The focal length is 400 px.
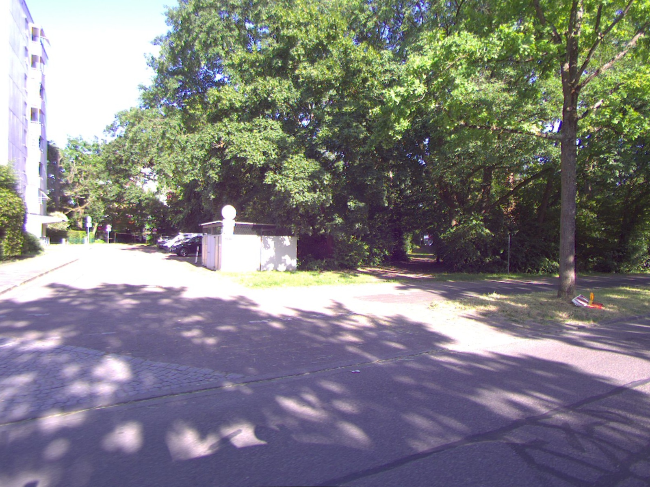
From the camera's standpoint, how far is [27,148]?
41624mm

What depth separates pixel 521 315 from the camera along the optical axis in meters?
9.07

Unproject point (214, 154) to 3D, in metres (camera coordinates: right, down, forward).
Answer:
(-5.18, -4.00, 18.57)

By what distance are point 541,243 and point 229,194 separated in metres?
17.5

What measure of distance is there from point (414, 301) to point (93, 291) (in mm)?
7905

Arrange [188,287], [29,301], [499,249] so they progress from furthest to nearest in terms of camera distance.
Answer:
[499,249], [188,287], [29,301]

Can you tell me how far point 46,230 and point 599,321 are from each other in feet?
180

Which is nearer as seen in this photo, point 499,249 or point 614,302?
point 614,302

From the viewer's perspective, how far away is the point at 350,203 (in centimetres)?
1714

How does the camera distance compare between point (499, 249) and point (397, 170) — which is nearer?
point (397, 170)

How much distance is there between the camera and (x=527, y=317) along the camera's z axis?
8.95 m

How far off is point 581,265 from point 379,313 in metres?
22.0

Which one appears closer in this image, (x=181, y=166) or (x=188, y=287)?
(x=188, y=287)

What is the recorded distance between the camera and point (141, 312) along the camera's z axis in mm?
7522

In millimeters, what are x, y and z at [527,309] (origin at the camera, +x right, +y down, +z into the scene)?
(4760, 1494, 9660)

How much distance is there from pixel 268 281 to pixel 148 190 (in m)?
45.6

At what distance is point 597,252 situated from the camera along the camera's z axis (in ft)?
85.7

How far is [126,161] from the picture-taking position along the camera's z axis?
53.6m

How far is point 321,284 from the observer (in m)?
12.6

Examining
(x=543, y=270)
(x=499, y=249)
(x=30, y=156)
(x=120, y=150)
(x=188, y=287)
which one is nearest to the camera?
(x=188, y=287)

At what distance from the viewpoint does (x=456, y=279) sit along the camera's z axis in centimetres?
1559

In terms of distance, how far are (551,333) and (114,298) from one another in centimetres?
895

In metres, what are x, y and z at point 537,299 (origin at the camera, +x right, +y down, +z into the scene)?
(5.49, 1.39, 10.63)
